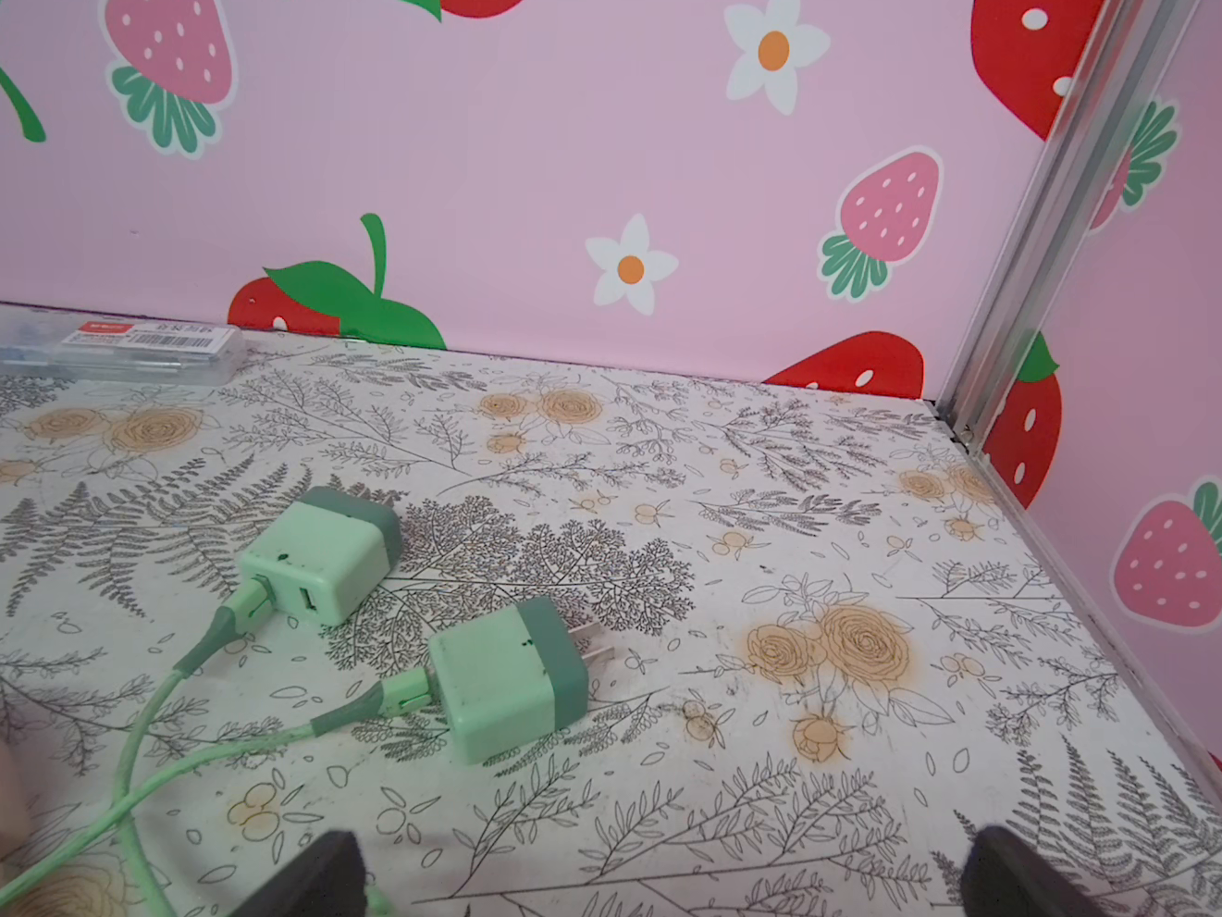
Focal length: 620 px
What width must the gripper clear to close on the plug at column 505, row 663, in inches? The span of the plug at column 505, row 663 from edge to edge is 1.9 inches.
